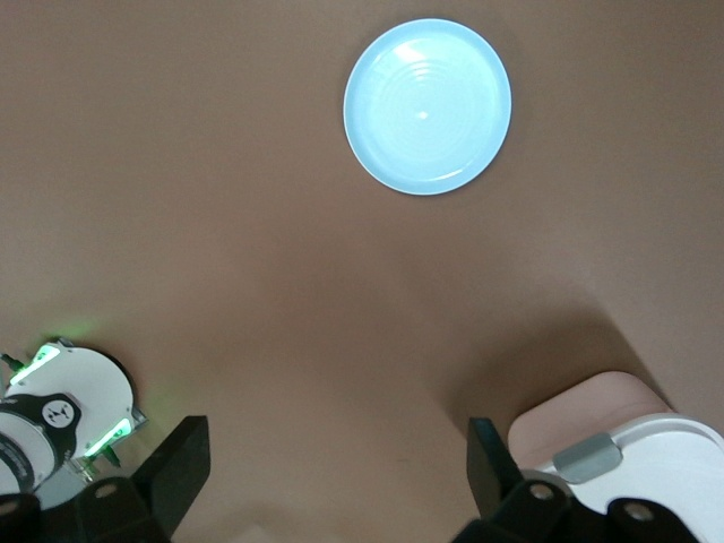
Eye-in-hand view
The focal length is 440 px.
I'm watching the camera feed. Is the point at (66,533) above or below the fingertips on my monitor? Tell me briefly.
The point at (66,533) appears below the fingertips in the photo.
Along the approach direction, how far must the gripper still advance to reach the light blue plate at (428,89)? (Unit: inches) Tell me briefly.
Close to 13.9 in.
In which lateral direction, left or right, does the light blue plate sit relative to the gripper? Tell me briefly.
Easy: right.
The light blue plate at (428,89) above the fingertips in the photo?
Yes.
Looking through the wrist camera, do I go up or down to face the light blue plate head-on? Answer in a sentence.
I'd say up.
